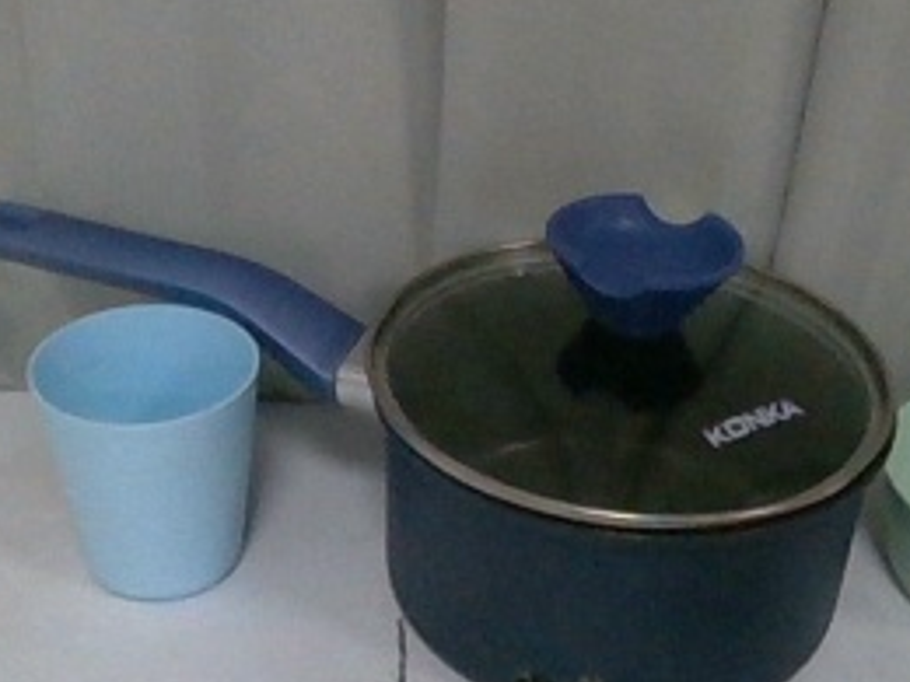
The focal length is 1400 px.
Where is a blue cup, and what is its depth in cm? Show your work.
Pixel: (141, 389)
Opposite edges: (143, 306), (143, 599)
Apparent size = 599 - 306 = 293 px
Real size ≈ 10.3 cm
Depth = focal length * real size / apparent size = 1400 * 10.3 / 293 = 49.2 cm
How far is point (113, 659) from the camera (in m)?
0.473
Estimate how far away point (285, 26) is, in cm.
47.7
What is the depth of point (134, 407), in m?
0.501
